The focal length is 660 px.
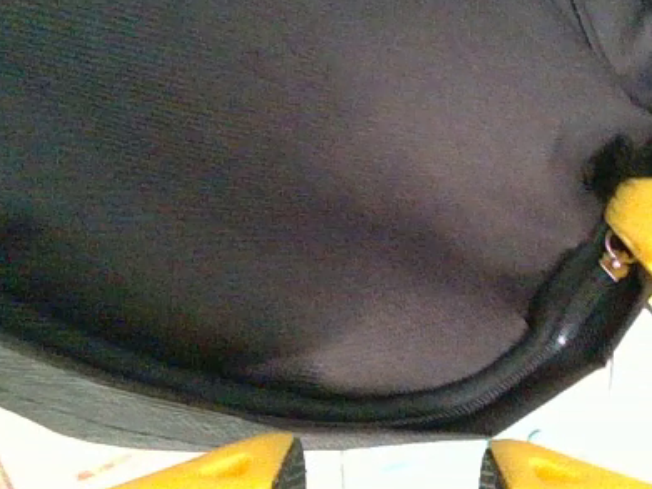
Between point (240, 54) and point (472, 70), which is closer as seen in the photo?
point (240, 54)

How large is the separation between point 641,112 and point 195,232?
0.496 ft

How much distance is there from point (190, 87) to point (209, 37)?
0.012 metres

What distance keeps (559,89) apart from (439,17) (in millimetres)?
48

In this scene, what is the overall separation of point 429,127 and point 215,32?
62 millimetres

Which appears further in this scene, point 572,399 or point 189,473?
point 572,399

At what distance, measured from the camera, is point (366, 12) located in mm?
163

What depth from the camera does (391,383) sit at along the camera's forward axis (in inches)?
7.41

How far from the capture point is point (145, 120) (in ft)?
0.466

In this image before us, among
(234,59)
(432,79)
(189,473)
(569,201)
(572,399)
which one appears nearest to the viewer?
(189,473)

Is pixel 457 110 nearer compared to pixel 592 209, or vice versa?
pixel 457 110

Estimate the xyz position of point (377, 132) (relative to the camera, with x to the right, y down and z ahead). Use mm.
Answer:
(14, -29, 170)

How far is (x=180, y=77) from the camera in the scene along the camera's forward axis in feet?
0.470

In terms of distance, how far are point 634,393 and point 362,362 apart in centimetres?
27.5

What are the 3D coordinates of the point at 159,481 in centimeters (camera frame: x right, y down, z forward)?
(-1.9, 2.7, 7.8)

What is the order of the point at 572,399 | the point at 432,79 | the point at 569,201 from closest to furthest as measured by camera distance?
the point at 432,79 < the point at 569,201 < the point at 572,399

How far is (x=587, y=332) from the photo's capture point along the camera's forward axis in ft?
0.688

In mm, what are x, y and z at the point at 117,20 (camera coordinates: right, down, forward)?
(-42, -45, 135)

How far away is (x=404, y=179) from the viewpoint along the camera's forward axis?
0.176 meters

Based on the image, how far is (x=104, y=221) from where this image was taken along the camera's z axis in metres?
0.144

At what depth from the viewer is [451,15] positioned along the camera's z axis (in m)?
0.173

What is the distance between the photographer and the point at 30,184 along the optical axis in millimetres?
137
